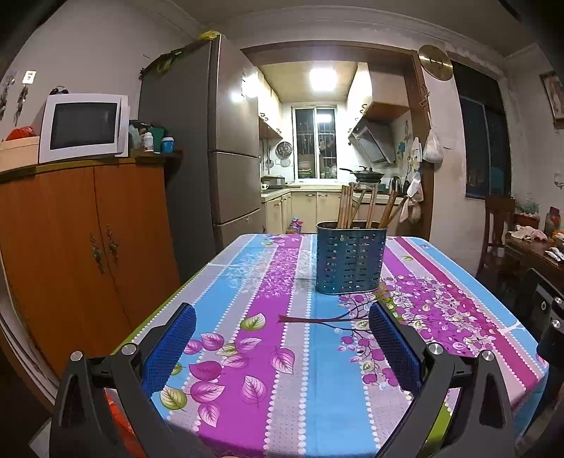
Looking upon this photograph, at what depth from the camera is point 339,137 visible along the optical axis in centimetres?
338.6

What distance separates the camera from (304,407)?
19.7 centimetres

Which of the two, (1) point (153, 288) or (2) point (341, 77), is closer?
(1) point (153, 288)

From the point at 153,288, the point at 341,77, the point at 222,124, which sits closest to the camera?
the point at 153,288

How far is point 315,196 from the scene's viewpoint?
3.261 metres

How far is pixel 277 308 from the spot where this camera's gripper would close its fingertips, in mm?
289

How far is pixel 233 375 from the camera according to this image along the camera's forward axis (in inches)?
9.72

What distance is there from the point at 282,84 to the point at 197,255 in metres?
2.716

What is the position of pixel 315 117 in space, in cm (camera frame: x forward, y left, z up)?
(340.6, -60.9, 218.7)

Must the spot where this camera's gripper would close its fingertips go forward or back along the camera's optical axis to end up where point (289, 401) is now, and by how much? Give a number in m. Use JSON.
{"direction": "forward", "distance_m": 0.075}

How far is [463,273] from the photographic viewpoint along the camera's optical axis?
0.455 meters

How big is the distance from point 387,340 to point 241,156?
3.997 ft

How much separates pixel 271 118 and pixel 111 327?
2.905m

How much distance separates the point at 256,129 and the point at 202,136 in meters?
0.531

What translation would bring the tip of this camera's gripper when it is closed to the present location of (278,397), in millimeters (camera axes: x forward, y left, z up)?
(82, 3, -156)

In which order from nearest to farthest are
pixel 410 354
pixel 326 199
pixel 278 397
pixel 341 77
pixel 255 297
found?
pixel 410 354
pixel 278 397
pixel 255 297
pixel 341 77
pixel 326 199

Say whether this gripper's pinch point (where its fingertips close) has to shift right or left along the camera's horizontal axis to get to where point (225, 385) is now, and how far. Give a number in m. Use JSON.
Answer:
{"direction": "left", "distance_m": 0.072}

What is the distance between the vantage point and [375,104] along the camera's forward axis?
154.1cm

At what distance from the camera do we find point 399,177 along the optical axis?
197.5cm

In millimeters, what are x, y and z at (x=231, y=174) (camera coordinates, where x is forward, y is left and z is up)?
(1064, 256, 335)

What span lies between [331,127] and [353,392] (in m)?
3.976

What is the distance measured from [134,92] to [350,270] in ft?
5.038

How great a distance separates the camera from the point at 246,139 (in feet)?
3.933

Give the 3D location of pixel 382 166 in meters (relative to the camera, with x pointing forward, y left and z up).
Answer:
(2.582, -1.360, 0.990)

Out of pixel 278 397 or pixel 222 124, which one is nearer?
pixel 278 397

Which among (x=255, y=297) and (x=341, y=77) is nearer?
(x=255, y=297)

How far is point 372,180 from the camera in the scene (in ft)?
7.381
